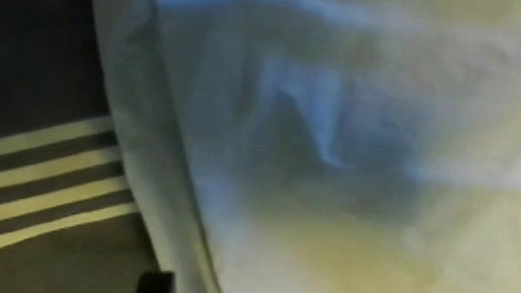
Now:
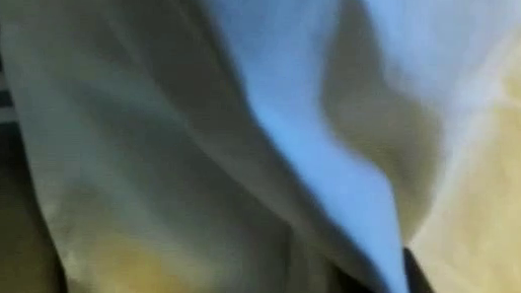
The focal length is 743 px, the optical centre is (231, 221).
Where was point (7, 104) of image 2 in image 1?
[129, 200]
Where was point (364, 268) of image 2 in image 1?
moved
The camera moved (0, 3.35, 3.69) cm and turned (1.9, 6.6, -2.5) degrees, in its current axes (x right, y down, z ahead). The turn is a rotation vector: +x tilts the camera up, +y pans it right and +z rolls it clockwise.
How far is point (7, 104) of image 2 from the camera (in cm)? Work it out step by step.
Same point in image 1: (129, 200)
Lens distortion: small
Corrected for the turn = (129, 200) rotated by (-1.9, -6.6, 2.5) degrees = (41, 218)
Parallax in y = 218 - 104 = 114 px
Pixels from centre = 218 - 221 = -3 px
Depth = (focal length * move down - pixels from centre * move ahead) / parallax = (743 * 3.35 - (-3) * 3.69) / 114 = (2489.05 - (-11.07)) / 114 = 2500.12 / 114 = 21.9 cm
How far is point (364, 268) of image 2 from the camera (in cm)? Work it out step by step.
Same point in image 1: it moved, so can't triangulate
Estimated depth: about 13.7 cm
